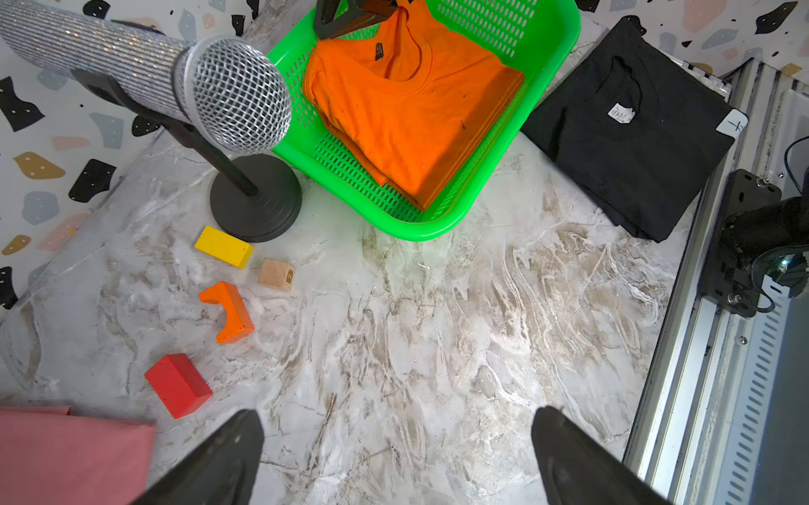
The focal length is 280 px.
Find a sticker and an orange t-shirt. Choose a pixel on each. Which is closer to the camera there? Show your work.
Sticker: pixel (734, 121), depth ≈ 43.5 cm
Orange t-shirt: pixel (411, 91), depth ≈ 38.7 cm
Comparison: 38.7 < 43.5
Answer: orange t-shirt
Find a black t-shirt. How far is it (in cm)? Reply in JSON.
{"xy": [641, 165], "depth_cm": 40.1}
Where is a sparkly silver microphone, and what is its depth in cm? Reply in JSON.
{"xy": [212, 83], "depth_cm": 13.2}
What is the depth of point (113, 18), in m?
0.31
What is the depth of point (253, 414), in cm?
8.7
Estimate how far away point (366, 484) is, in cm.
30.9
